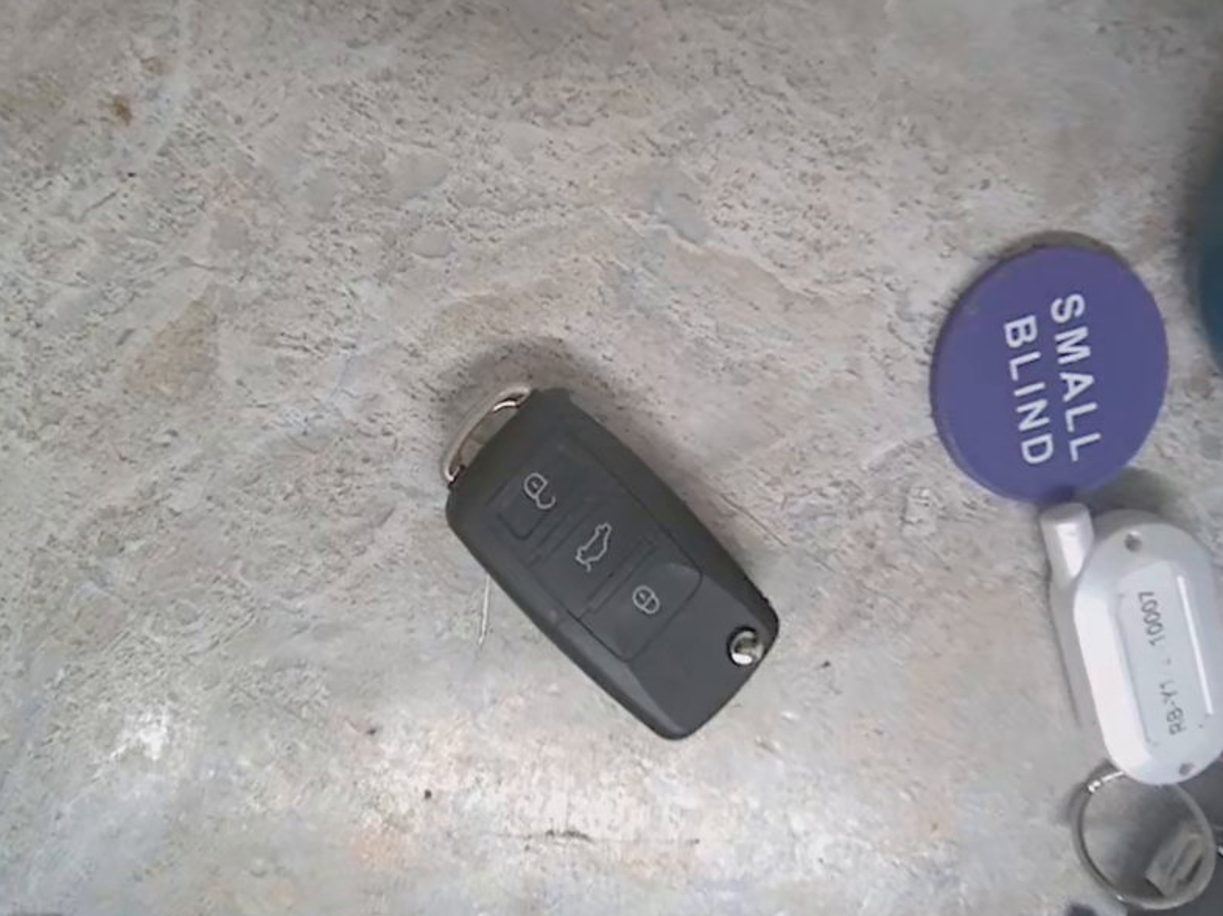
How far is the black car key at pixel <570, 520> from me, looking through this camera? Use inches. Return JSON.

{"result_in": 7.2}

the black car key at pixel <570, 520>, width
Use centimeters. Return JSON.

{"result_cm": 3.2}

